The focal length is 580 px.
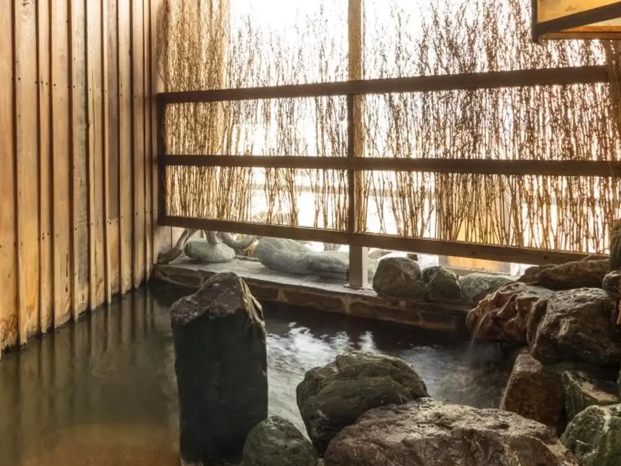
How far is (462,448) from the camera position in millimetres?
1723

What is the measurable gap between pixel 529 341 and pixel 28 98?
307 centimetres

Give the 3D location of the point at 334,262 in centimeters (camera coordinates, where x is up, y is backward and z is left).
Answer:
(-21, -479, -16)

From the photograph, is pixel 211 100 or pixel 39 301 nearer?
pixel 39 301

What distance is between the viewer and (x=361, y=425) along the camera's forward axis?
1942 millimetres

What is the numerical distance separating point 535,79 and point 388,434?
2.59 metres

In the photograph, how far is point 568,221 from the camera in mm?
3830

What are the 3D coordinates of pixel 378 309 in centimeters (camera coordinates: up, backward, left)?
(-50, -418, -44)

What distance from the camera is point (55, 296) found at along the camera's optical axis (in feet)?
12.3

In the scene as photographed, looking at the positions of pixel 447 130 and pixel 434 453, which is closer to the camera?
pixel 434 453

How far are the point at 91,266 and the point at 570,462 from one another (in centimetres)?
337

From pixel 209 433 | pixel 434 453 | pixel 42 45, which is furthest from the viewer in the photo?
pixel 42 45

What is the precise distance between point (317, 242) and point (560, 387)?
270 cm

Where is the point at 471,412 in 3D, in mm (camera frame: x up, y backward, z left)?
(-535, -1914, -473)

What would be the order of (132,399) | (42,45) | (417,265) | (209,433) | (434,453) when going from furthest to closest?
(417,265) > (42,45) > (132,399) > (209,433) > (434,453)

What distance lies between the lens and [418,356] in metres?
3.46

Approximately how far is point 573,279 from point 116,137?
3.24m

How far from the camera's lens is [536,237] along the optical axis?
12.9 feet

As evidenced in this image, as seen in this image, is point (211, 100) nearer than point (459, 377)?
No

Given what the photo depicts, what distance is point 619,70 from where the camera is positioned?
2.32 meters

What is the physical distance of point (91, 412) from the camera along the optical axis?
2.65m

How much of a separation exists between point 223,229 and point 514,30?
2.63 metres

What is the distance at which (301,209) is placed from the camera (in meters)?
4.63
